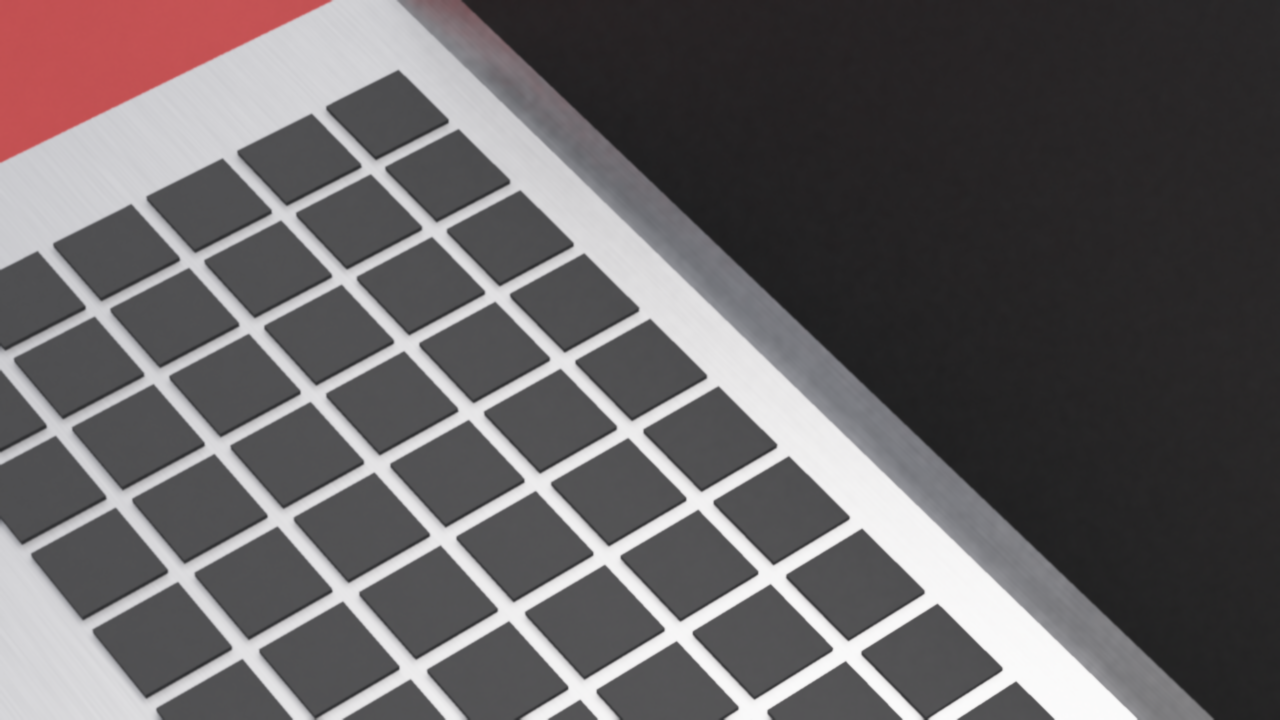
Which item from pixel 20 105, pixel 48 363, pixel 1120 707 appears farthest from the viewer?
pixel 20 105

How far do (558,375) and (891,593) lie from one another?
71mm

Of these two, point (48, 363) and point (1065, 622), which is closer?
point (1065, 622)

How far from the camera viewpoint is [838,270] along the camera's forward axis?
57.5cm

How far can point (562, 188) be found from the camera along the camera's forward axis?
614 millimetres

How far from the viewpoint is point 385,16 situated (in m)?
0.643

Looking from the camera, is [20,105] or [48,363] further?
[20,105]

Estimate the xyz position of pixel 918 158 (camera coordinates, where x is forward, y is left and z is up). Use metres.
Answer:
(0.563, -0.045, 0.033)

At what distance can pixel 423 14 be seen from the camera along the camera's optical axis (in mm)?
641

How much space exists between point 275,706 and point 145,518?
4.5 cm

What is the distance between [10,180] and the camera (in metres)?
0.614

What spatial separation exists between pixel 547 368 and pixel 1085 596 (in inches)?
4.01

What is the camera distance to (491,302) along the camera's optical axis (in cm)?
59.6

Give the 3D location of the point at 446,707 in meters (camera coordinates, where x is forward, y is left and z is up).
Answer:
(0.540, 0.030, -0.054)

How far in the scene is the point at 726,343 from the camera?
0.590 metres

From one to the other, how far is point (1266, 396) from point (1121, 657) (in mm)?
50

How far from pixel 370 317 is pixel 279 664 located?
74mm

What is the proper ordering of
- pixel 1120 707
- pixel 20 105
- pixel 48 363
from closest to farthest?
pixel 1120 707 < pixel 48 363 < pixel 20 105

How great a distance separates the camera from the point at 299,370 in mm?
585

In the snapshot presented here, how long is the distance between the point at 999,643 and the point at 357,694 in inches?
4.01

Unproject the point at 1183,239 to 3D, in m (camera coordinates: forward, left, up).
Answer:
(0.528, -0.083, 0.018)

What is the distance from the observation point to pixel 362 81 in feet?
2.071
